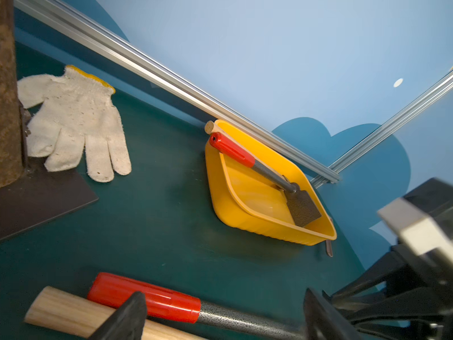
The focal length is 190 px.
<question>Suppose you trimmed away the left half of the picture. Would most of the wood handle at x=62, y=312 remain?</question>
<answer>no</answer>
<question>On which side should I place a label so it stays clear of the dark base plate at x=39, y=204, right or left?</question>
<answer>right</answer>
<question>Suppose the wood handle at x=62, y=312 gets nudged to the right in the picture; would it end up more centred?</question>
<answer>yes</answer>
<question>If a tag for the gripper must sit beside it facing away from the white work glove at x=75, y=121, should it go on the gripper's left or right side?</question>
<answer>right</answer>
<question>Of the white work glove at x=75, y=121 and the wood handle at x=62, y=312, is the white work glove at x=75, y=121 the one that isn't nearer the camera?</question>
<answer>yes</answer>
